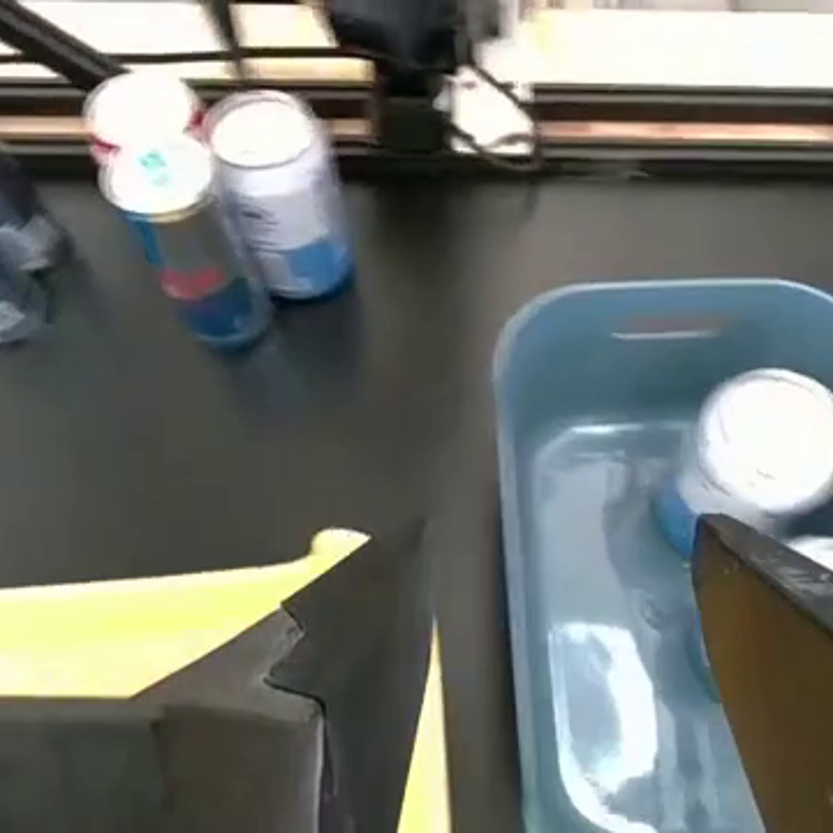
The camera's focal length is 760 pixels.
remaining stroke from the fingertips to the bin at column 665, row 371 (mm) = 316
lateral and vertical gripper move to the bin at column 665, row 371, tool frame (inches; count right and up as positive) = [3.5, -2.8]
